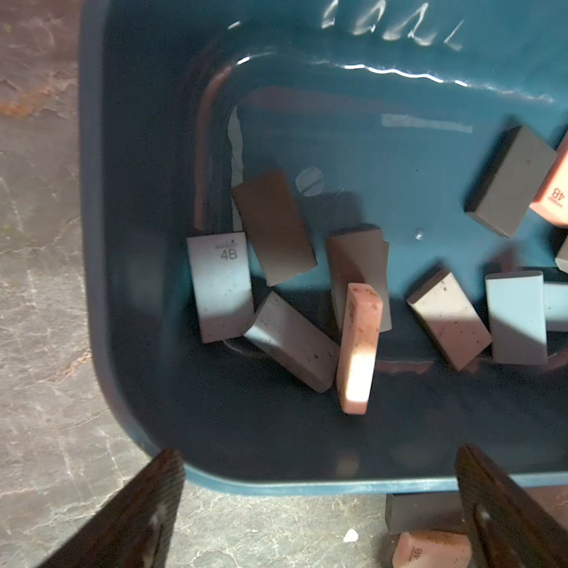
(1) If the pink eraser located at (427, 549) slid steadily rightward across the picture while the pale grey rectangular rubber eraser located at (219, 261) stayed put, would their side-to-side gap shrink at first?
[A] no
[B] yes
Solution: [A] no
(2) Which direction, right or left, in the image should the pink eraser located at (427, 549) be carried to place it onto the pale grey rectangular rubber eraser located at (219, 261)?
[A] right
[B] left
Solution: [B] left
